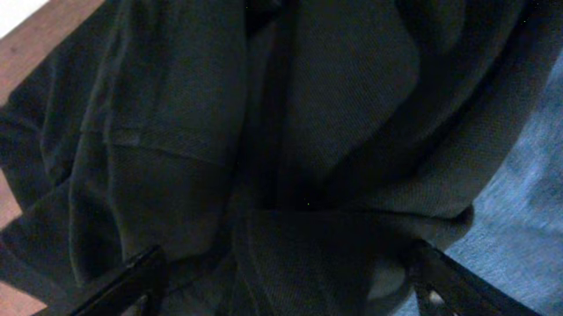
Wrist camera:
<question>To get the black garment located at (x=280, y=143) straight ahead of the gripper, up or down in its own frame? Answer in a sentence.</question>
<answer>It's up.</answer>
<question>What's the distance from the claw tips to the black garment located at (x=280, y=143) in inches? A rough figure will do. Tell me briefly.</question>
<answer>Something like 2 inches.</answer>
